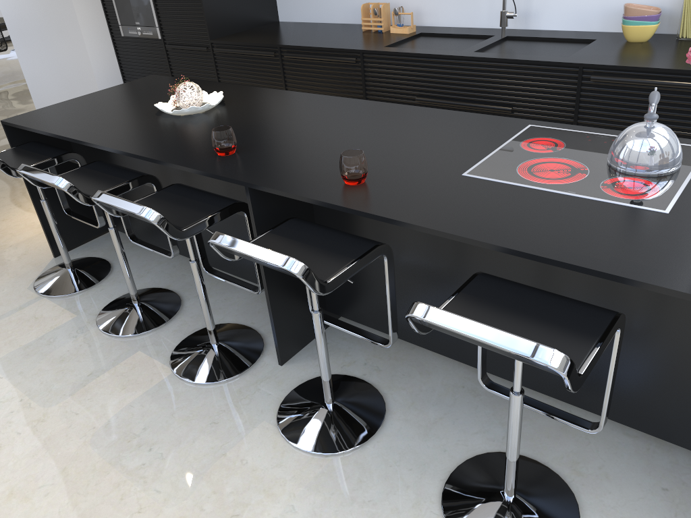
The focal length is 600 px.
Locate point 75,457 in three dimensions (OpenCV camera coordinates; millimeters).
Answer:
(-1004, 740, 2230)

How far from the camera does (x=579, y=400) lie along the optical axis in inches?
81.7

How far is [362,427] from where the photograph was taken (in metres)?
2.19

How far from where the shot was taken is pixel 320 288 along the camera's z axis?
171 centimetres

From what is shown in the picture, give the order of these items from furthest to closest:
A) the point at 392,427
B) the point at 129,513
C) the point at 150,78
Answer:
the point at 150,78
the point at 392,427
the point at 129,513

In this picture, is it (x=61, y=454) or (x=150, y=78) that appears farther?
(x=150, y=78)

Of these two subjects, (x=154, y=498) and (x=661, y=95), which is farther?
(x=661, y=95)

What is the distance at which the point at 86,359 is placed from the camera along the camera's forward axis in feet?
8.99

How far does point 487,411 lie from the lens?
224cm

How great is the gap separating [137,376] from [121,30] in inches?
159

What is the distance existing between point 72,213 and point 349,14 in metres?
2.74

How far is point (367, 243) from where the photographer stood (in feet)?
6.26

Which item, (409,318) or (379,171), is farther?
(379,171)

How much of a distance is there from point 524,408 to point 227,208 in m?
1.34

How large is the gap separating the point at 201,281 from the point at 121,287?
1006 millimetres

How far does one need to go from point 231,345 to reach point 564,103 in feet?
7.26

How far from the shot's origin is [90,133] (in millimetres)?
2855

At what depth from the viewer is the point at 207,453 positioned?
219 cm

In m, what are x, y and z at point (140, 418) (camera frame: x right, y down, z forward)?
(-0.81, 0.63, 2.38)

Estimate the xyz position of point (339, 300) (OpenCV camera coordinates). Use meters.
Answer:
(-0.03, 0.18, 2.65)

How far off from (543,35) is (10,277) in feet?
11.7

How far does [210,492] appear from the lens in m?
2.04

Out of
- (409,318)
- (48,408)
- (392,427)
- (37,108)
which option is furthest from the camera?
(37,108)
